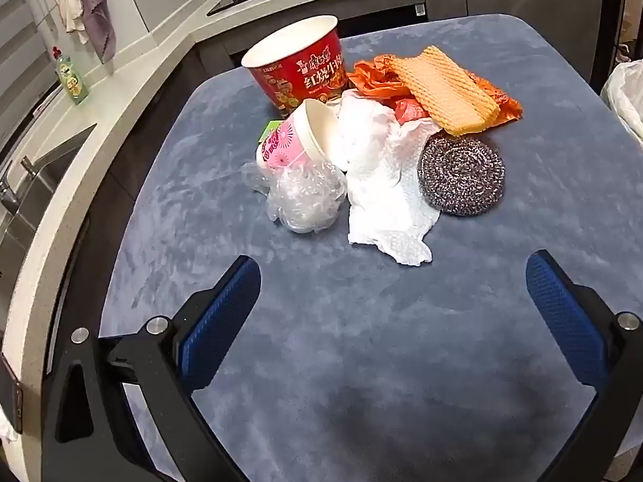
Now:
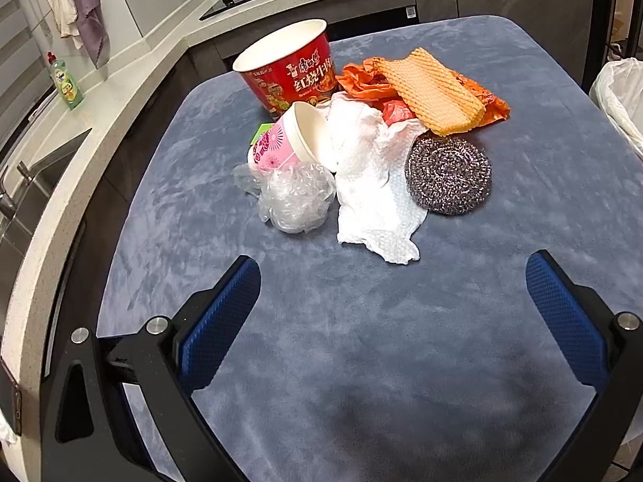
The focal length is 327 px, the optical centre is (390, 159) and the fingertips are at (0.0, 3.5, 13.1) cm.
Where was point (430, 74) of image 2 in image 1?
[443, 72]
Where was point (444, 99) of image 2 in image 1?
[458, 98]
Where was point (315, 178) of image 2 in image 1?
[326, 178]
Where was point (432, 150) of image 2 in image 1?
[446, 150]
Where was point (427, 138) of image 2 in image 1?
[440, 137]
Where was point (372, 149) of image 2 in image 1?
[384, 148]
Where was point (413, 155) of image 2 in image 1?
[426, 154]
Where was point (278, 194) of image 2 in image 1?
[288, 193]
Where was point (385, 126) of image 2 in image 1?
[398, 125]
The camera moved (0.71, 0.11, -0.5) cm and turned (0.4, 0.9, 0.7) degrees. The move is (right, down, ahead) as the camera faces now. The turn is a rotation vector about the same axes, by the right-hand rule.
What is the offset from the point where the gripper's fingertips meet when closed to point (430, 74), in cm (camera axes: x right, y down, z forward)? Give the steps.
Same point in image 1: (443, 72)
Lens distortion: small
Without the rotation = (443, 72) rotated by (-0.4, -0.9, -0.7) degrees = (437, 74)
Parallax in x = 437 − 430 = 7 px, too small to triangulate
Estimated depth ≈ 35.4 cm
Right of the camera ≈ 4.5 cm
Down from the camera ≈ -9.5 cm
From the fingertips = (right, down, depth) − fingertips = (4.5, -9.5, 35.4) − (0.0, 3.5, 13.1) = (4.5, -13.0, 22.3) cm
Is that point where the fingertips would close? no
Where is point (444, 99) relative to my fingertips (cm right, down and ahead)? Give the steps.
Same point in image 1: (458, 98)
Lens distortion: small
Without the rotation = (458, 98) rotated by (-0.4, -0.9, -0.7) degrees = (452, 100)
Parallax in x = 452 − 444 = 8 px, too small to triangulate
Estimated depth ≈ 32.8 cm
Right of the camera ≈ 5.6 cm
Down from the camera ≈ -6.2 cm
From the fingertips = (right, down, depth) − fingertips = (5.6, -6.2, 32.8) − (0.0, 3.5, 13.1) = (5.6, -9.7, 19.7) cm
Is that point where the fingertips would close? no
